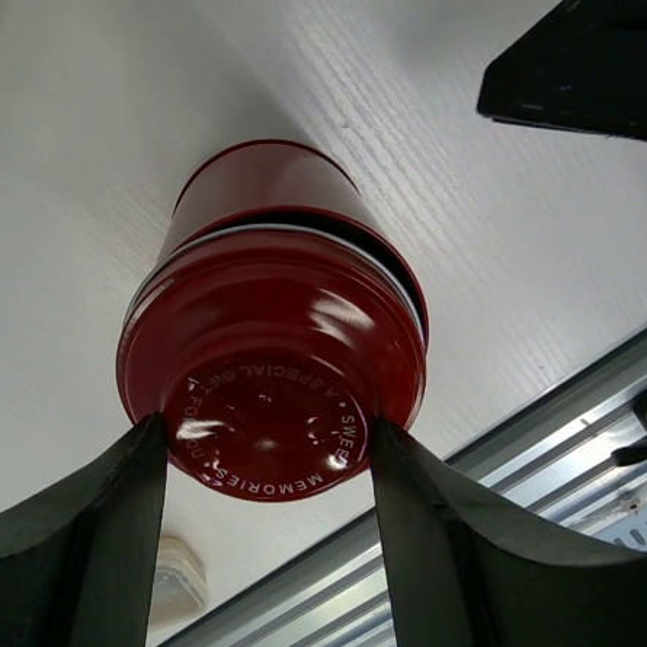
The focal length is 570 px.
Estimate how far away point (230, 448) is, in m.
0.143
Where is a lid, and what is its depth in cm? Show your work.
Position in the image: (274, 364)
Edge pixels: (173, 256), (364, 453)
Size in pixels = √((364 - 173)² + (453 - 256)²) = 274 px
True size ≈ 6.8 cm
Distance from the camera = focal length · true size / size in pixels = 570 · 6.8 / 274 = 14.1 cm
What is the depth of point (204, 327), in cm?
13.5
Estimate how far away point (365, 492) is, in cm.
32.3
